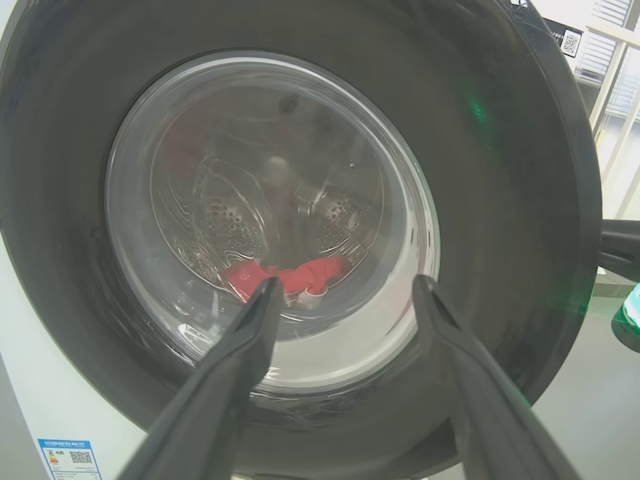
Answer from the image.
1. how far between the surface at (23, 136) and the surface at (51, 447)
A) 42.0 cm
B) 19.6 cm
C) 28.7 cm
A)
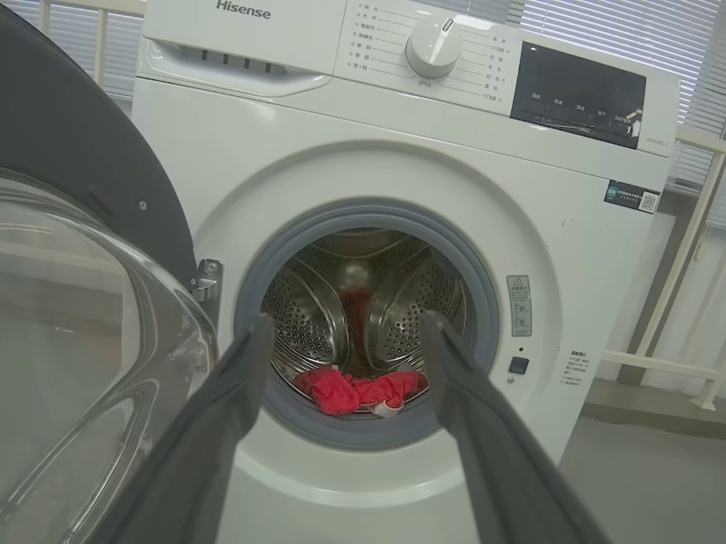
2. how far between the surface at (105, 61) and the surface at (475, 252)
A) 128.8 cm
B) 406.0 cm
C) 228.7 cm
A)
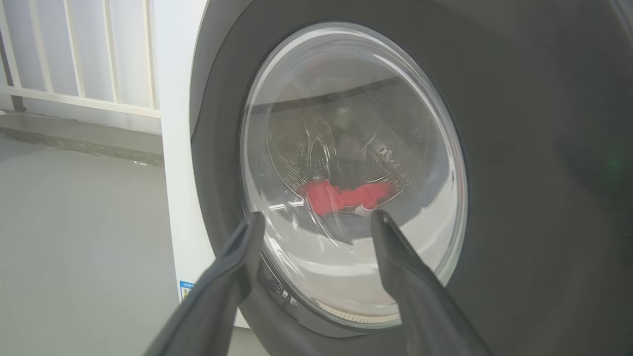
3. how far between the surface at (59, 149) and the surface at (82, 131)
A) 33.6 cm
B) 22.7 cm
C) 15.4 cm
C)
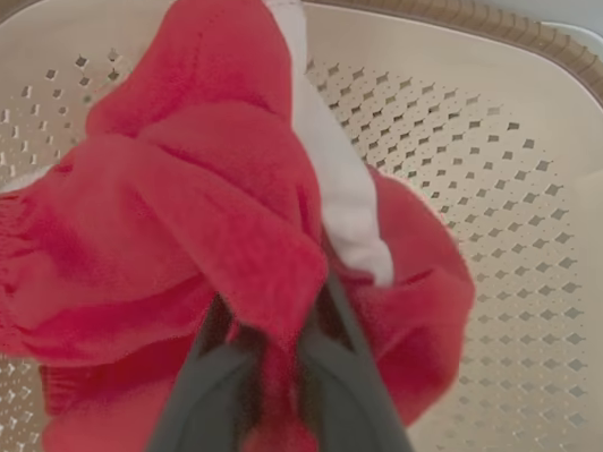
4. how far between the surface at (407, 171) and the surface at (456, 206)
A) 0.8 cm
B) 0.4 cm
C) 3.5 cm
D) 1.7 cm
C)
